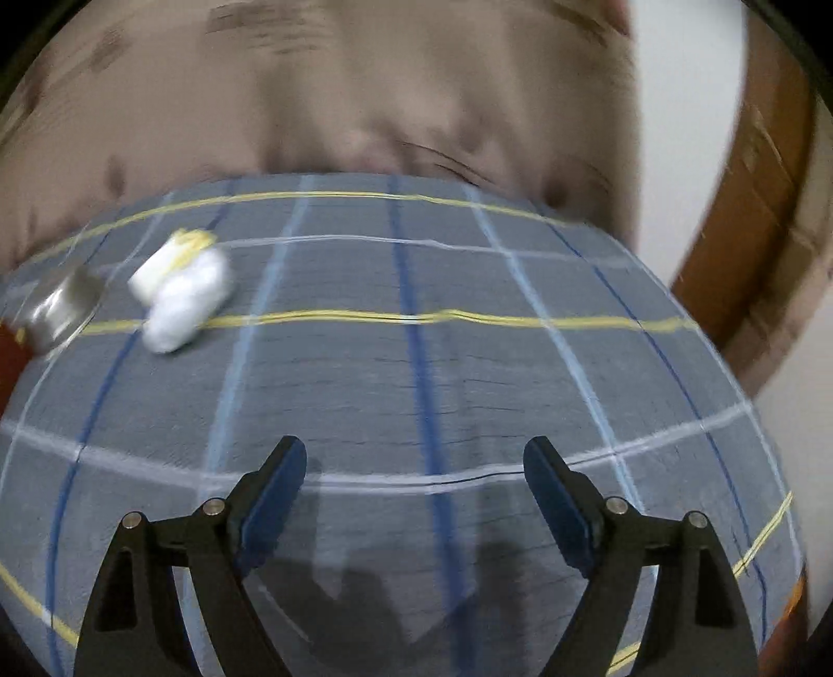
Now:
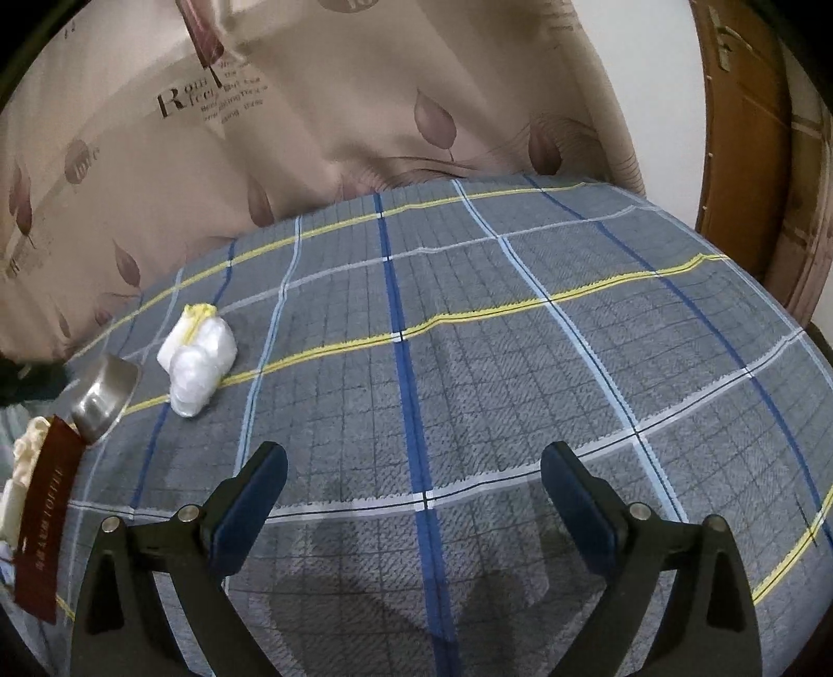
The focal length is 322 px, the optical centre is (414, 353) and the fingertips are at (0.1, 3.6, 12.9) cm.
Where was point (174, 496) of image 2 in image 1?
[137, 439]
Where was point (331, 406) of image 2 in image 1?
[337, 374]
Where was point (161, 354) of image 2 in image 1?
[138, 276]
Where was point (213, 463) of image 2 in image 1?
[190, 411]
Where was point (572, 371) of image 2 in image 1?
[567, 390]
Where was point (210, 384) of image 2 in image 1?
[198, 321]
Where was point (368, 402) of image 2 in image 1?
[379, 377]
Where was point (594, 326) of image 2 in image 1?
[586, 355]
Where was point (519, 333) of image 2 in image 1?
[523, 345]
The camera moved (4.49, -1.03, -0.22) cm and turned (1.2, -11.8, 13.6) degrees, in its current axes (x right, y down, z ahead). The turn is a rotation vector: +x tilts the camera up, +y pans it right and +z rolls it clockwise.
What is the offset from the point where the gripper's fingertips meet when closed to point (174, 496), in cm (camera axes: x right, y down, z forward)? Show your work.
Same point in image 1: (137, 439)
Lens distortion: too large to triangulate
Estimated depth ≈ 14.5 cm
Right of the camera ≈ -15.2 cm
Down from the camera ≈ 9.0 cm
Offset = (right, down, depth) - fingertips = (-15.2, 9.0, 14.5) - (0.1, 3.6, 12.9) = (-15.3, 5.4, 1.6) cm
Between the fingers? no
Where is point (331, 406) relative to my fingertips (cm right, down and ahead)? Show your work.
Same point in image 1: (337, 374)
Lens distortion: small
Corrected for the turn = (337, 374) rotated by (-1.2, 11.8, -13.6) degrees = (412, 390)
Shift in x = 412 - 331 = 81 px
Pixels from centre = 412 - 414 = -2 px
Depth = (focal length * move right - pixels from centre * move ahead) / shift = (322 * 4.49 - (-2) * (-0.22)) / 81 = (1445.78 - 0.44) / 81 = 1445.34 / 81 = 17.8 cm
Right of the camera ≈ -4.8 cm
Down from the camera ≈ 3.1 cm
Offset = (right, down, depth) - fingertips = (-4.8, 3.1, 17.8) - (0.1, 3.6, 12.9) = (-4.9, -0.5, 4.9) cm
Between the fingers? no
